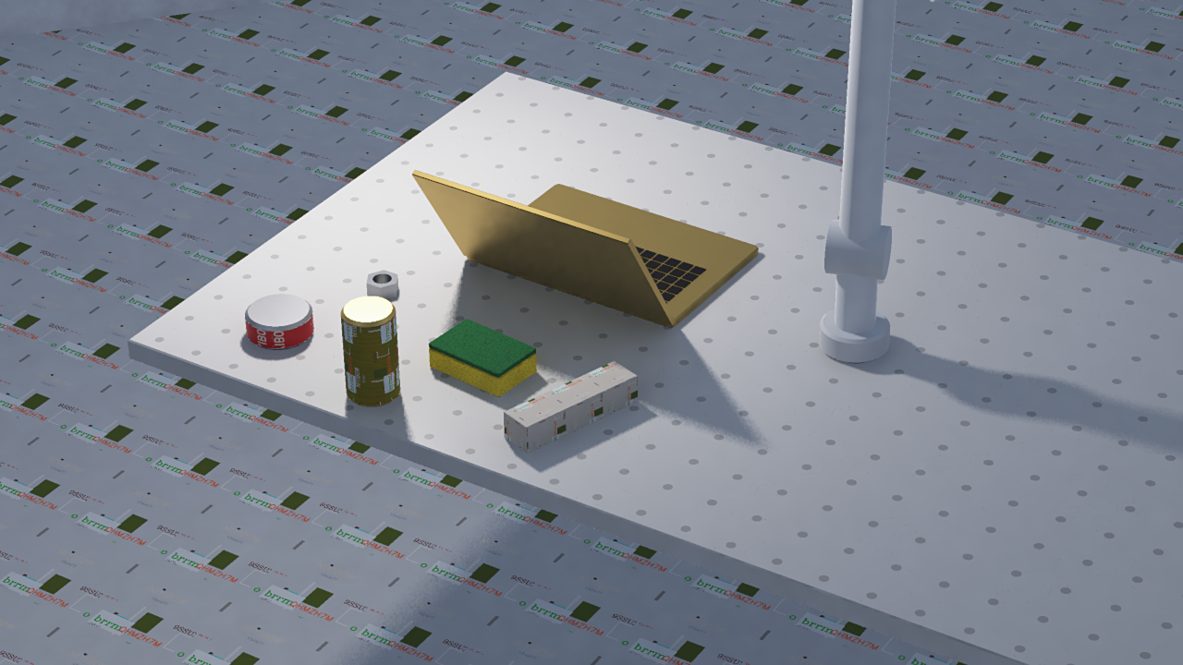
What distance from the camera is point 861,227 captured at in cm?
340.5

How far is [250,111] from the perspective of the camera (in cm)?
590.3

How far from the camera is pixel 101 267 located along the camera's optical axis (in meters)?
5.38

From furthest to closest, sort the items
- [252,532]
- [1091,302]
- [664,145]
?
[252,532], [664,145], [1091,302]

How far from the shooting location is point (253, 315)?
353.3 cm

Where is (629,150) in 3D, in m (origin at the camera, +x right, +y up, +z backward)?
(0.054, 0.256, -3.954)

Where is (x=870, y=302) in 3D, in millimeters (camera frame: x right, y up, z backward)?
(342, 37, -3462)

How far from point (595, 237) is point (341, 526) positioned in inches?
54.45

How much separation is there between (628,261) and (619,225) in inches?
12.63

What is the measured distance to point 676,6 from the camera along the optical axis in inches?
247.86

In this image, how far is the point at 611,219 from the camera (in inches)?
148.36

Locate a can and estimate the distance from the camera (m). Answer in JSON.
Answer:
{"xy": [279, 321], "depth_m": 3.519}

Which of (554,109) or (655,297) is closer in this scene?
(655,297)

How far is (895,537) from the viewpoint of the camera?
3.18m

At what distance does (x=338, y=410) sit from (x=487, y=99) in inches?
32.11

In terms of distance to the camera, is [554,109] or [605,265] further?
[554,109]

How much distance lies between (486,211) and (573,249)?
0.404ft

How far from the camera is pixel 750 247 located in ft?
12.15
